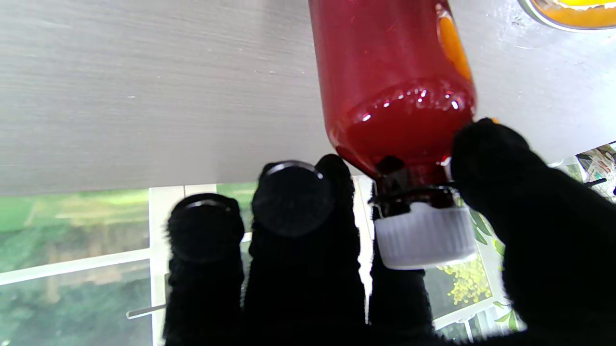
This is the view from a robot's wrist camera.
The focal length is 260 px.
(1) Is pixel <429, 84> more than 0.1 m from where the picture was taken?
Solution: No
(2) Is pixel <57, 71> more than 0.06 m from where the picture was taken?
Solution: Yes
(3) Is pixel <402, 37> more than 0.1 m from where the picture was taken?
Solution: No
(4) Is pixel <385, 173> more than 0.04 m from where the picture was taken?
Solution: Yes
(5) Is pixel <84, 281> more than 0.1 m from where the picture was taken?
Solution: Yes
(6) Is pixel <284, 88> more than 0.5 m from where the picture was taken?
Solution: No
